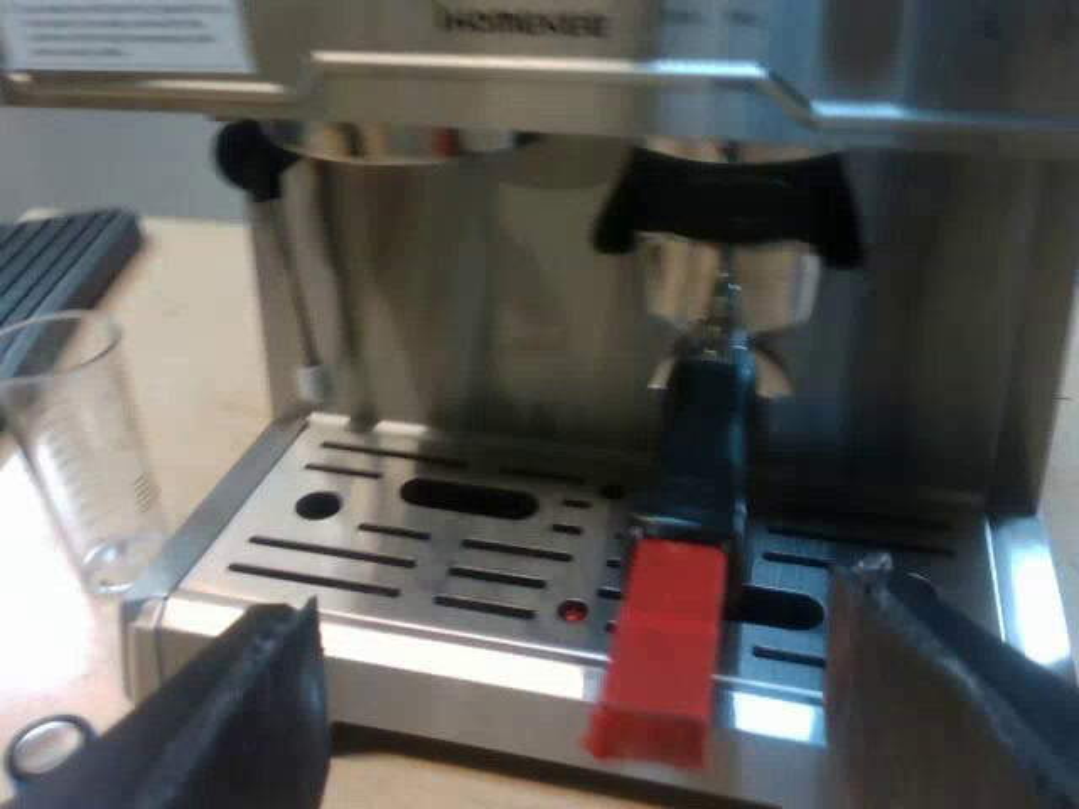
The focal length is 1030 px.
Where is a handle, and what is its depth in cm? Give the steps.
Position in the image: (720, 203)
Endpoints: (607, 203), (854, 212)
Span in pixels = √((854 - 607)² + (212 - 203)²) = 247 px
Actual span ≈ 7.1 cm
Depth = focal length · actual span / span in pixels = 1030 · 7.1 / 247 = 29.6 cm
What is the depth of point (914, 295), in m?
0.362
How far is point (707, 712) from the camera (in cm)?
19.0
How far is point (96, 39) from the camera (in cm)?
26.0
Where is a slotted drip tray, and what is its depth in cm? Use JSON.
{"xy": [493, 543], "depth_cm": 38.4}
